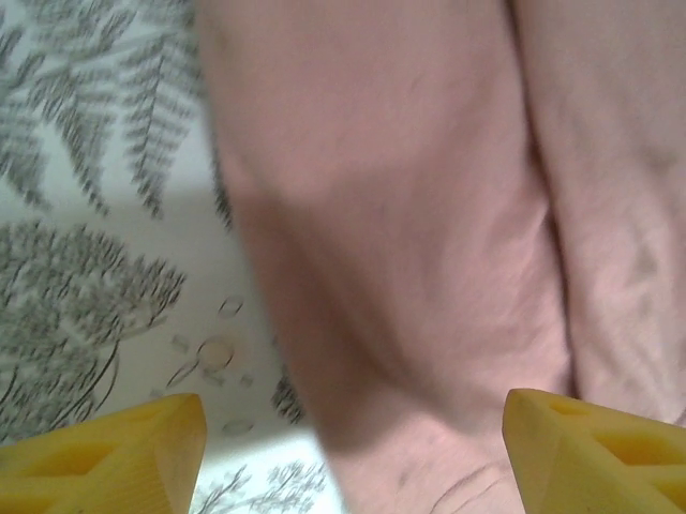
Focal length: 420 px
please estimate depth for point <531, 127>
I need it in mm. Digits only. 134
Please verify whether the lens is less than 57 millimetres from point <317, 315>. (yes/no) no
What's the distance from my viewpoint to point <301, 207>, in mm? Digits only. 116
Checking: how far is point <214, 166> from my camera right now, in mm? Digits only. 110
How much distance separates the camera from point <464, 272>, in mm? Digits only. 131
what is distance of point <467, 482> to the camera
I need it in mm. Digits only. 137
Say whether point <211, 227> is located less than 210 millimetres from the camera that shot this. (yes/no) yes
